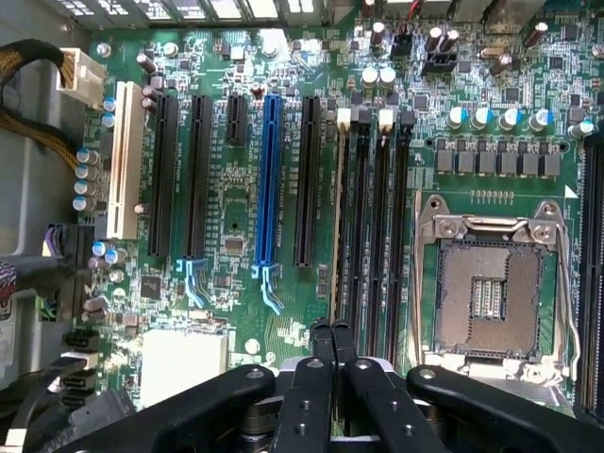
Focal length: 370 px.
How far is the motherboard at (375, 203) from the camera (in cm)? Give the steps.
Real size ~ 27.0 cm
Endpoints: (75, 200), (581, 206)
Apparent size = sqrt((581 - 75)**2 + (206 - 200)**2) = 506 px
Distance from the camera = focal length * real size / apparent size = 370 * 27.0 / 506 = 19.7 cm
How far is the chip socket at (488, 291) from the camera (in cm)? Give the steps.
Real size ~ 5.8 cm
Endpoints: (486, 357), (490, 243)
Apparent size = sqrt((490 - 486)**2 + (357 - 243)**2) = 114 px
Distance from the camera = focal length * real size / apparent size = 370 * 5.8 / 114 = 18.8 cm
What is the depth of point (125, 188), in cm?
19.9
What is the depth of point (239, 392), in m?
0.094
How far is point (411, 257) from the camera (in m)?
0.193
